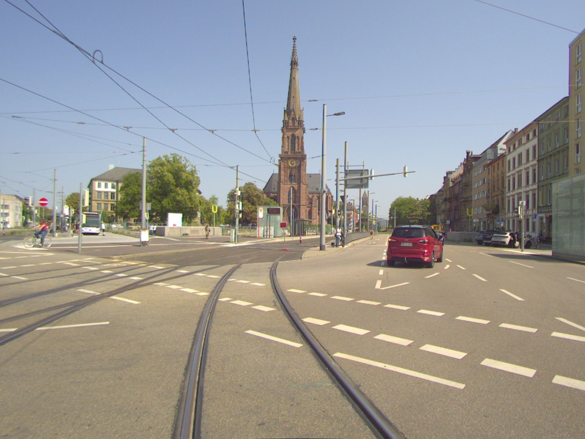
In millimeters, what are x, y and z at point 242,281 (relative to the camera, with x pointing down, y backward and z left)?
(1499, -9134, 1247)

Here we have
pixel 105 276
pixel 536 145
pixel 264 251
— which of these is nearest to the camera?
pixel 105 276

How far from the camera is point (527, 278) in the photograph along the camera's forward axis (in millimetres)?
10066

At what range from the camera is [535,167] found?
5049 cm

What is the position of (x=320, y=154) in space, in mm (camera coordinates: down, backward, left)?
(-4026, -23103, -1829)

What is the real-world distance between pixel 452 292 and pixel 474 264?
6353 mm

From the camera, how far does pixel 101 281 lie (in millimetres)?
8806

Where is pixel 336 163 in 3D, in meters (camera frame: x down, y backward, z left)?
(-4.41, -29.65, -3.63)

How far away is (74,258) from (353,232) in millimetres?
32978

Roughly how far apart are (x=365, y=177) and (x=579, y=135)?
27.8m

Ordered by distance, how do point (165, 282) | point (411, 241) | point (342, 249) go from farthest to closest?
point (342, 249)
point (411, 241)
point (165, 282)

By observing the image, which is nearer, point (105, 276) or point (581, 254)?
point (105, 276)

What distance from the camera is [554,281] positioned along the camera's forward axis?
9.34m

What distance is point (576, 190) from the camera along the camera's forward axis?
58.3ft

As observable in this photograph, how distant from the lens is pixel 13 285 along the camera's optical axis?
8.15 m

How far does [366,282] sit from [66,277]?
25.3 feet

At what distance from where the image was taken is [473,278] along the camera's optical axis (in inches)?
381

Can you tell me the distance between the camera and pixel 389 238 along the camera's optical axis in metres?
13.5

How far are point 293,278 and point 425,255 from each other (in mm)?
6023

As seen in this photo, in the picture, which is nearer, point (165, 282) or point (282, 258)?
point (165, 282)

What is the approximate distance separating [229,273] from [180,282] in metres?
1.88

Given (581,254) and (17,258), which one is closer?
(17,258)

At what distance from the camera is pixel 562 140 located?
42.9m
